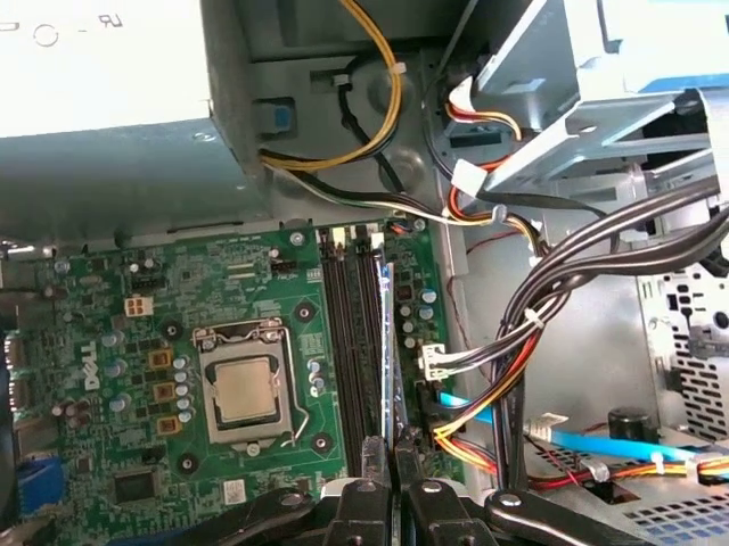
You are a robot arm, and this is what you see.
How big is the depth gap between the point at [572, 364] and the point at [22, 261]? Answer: Depth difference is 5.0 cm.
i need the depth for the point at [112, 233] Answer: I'd estimate 25.6 cm.
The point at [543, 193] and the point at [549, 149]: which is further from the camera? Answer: That's the point at [543, 193].
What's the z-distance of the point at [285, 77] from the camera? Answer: Around 28.1 cm.
